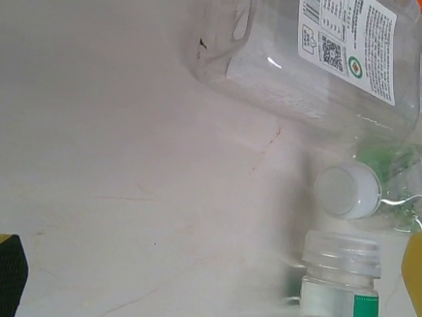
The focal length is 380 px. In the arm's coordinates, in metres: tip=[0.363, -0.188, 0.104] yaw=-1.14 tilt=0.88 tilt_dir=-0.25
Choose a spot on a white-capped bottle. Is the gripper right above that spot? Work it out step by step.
White-capped bottle: at (337, 287)
Where the gripper would land: (91, 226)
Gap right in the picture ≈ 0.114 m
Gap up in the picture ≈ -0.035 m
Picture right, in the arm's axes = (cos(yaw), sin(yaw)) = (cos(-1.14), sin(-1.14)) = (0.418, -0.909)
Picture up, in the arm's axes = (-sin(yaw), cos(yaw)) = (0.909, 0.418)
Move = gap right × picture right + gap up × picture up = 0.114 × (0.418, -0.909) + (-0.035) × (0.909, 0.418) = (0.016, -0.118) m
Goal = tip + move = (0.363, -0.188) + (0.016, -0.118) = (0.379, -0.306) m
Distance to move = √(0.016² + (-0.118)²) = 0.119 m
Lined up (within 0.02 m)? 0.119 ≥ 0.02, so no
